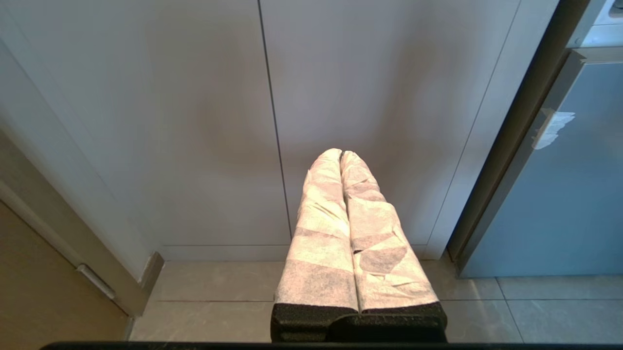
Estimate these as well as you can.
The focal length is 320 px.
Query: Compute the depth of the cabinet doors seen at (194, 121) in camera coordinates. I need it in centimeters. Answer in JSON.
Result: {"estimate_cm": 72.3}
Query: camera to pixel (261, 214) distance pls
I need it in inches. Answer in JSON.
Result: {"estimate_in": 37.9}
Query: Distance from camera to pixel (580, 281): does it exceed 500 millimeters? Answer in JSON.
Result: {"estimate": true}
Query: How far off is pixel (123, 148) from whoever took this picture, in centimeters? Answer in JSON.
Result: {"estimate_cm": 77.1}
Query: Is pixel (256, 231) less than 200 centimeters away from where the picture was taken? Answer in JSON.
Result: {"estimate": true}
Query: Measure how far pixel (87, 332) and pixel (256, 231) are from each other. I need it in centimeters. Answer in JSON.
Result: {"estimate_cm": 48.9}
